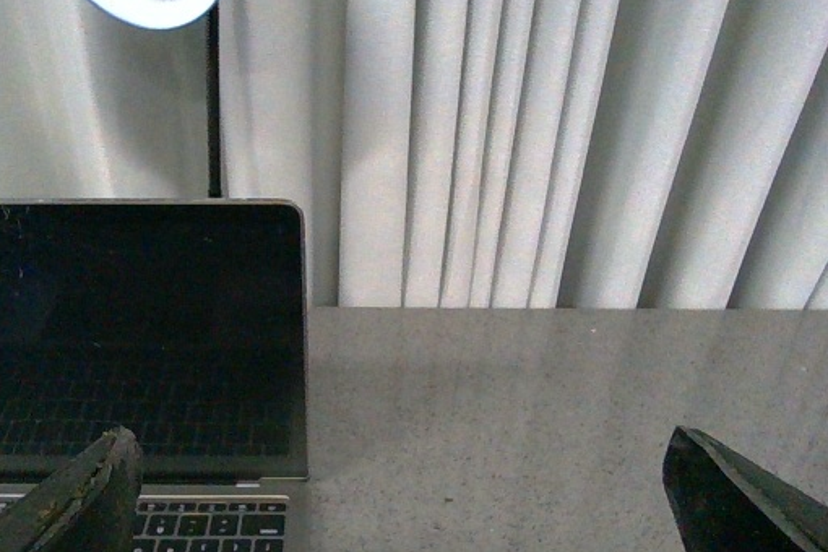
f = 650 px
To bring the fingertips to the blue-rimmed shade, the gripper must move twelve centimetres to the left, three centimetres up and thirty-five centimetres forward.
